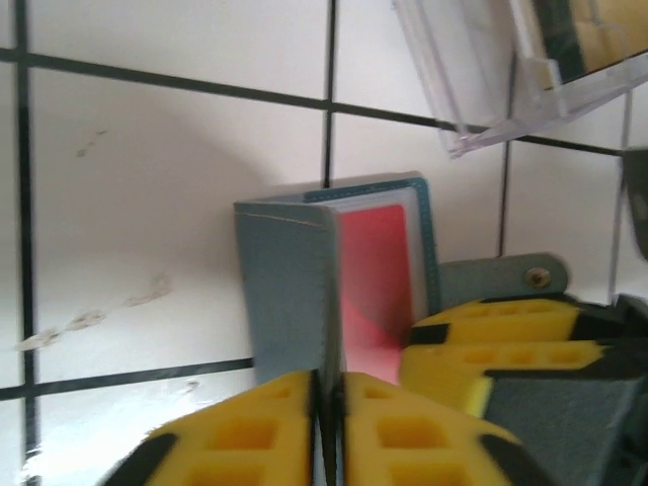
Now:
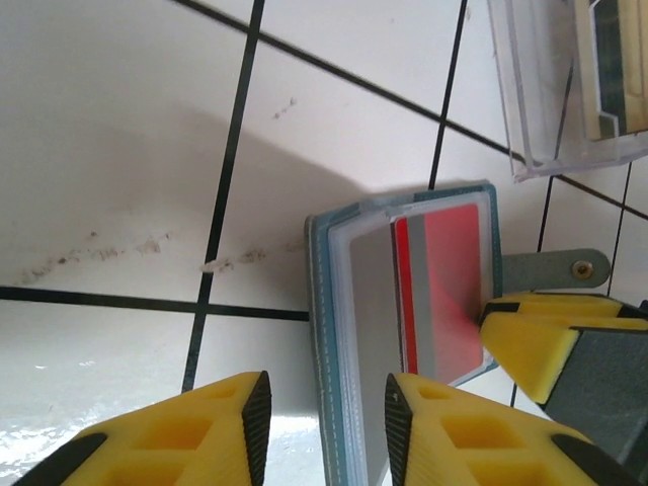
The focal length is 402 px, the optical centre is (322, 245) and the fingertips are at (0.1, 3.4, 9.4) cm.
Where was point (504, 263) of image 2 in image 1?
[442, 273]
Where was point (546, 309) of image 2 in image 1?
[479, 332]
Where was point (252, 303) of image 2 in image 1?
[100, 371]
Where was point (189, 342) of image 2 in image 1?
[22, 431]
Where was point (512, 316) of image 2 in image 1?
[429, 353]
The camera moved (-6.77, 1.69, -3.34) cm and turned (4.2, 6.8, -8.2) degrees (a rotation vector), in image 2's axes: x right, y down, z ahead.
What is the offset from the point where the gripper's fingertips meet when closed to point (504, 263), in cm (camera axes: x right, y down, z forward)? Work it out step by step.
In image 1: (442, 273)
Lens distortion: small
Corrected for the turn = (442, 273) rotated by (-4.2, -6.8, 8.2) degrees = (385, 315)
Shift in x = 385 - 504 = -119 px
Pixels from centre = 385 - 322 = 63 px
Depth = (focal length * move right - pixels from centre * move ahead) / shift = (402 * (-6.77) - 63 * (-3.34)) / (-119) = (-2721.54 - (-210.42)) / (-119) = -2511.12 / (-119) = 21.1 cm
Right of the camera ≈ 9.7 cm
Down from the camera ≈ 1.0 cm
Offset = (right, down, depth) - fingertips = (9.7, 1.0, 21.1) - (0.1, 3.4, 9.4) = (9.6, -2.4, 11.7) cm
Is that point where the fingertips would close? no
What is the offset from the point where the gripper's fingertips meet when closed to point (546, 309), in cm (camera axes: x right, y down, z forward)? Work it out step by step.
In image 1: (479, 332)
Lens distortion: small
Corrected for the turn = (479, 332) rotated by (-4.2, -6.8, 8.2) degrees = (413, 378)
Shift in x = 413 - 546 = -133 px
Pixels from centre = 413 - 322 = 91 px
Depth = (focal length * move right - pixels from centre * move ahead) / shift = (402 * (-6.77) - 91 * (-3.34)) / (-133) = (-2721.54 - (-303.94)) / (-133) = -2417.6 / (-133) = 18.2 cm
Right of the camera ≈ 10.3 cm
Down from the camera ≈ 2.9 cm
Offset = (right, down, depth) - fingertips = (10.3, 2.9, 18.2) - (0.1, 3.4, 9.4) = (10.2, -0.5, 8.8) cm
Is that point where the fingertips would close? no
